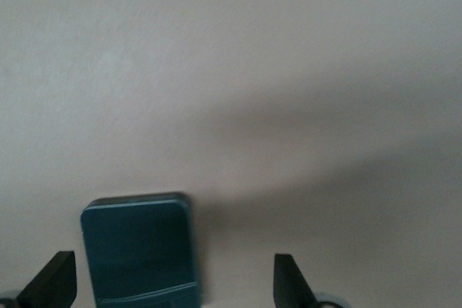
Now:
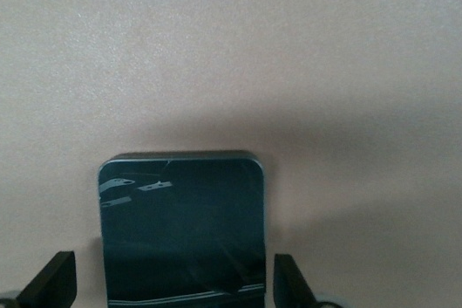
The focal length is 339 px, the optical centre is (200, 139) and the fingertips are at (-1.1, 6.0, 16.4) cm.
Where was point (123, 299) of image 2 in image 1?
[108, 298]
